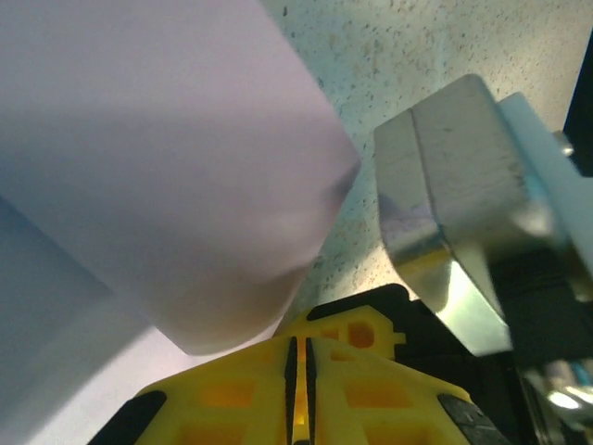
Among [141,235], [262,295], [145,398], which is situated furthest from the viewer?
[262,295]

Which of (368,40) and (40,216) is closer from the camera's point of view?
(40,216)

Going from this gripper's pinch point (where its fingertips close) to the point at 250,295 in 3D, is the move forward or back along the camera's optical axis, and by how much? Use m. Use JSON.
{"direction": "forward", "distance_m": 0.020}

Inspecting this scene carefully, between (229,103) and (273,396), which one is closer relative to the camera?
(273,396)

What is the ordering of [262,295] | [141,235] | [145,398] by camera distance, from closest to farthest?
[145,398], [141,235], [262,295]

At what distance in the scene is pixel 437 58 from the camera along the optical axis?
0.168 m

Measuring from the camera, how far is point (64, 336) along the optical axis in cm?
8.1

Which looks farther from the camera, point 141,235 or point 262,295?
point 262,295

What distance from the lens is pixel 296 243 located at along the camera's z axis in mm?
120

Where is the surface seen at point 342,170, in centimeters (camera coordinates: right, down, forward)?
(1.6, -1.8, 12.5)

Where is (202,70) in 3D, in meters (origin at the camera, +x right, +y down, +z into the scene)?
(-0.022, -0.035, 0.083)

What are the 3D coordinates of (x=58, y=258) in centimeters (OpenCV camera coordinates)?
(-5.0, 0.8, 7.5)

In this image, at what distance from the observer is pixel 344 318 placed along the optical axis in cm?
12.5

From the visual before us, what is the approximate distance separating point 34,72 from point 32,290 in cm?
4.3

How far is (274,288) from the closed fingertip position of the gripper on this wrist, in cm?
3.2

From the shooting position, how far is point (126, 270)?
0.082 meters

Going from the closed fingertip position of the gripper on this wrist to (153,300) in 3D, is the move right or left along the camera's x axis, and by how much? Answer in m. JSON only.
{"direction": "left", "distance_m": 0.037}

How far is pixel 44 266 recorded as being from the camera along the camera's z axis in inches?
2.90

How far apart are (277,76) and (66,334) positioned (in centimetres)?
8.2

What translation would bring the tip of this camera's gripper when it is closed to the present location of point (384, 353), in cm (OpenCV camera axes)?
(2.5, 0.6, 1.6)

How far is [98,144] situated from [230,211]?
3.6cm

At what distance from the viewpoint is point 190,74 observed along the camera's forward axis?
8.2cm

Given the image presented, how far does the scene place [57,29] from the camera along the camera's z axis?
0.063 m

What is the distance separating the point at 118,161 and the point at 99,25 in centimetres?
2.5

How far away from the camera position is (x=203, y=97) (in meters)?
0.085

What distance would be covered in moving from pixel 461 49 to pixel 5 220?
202 millimetres

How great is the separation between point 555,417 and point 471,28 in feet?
0.586
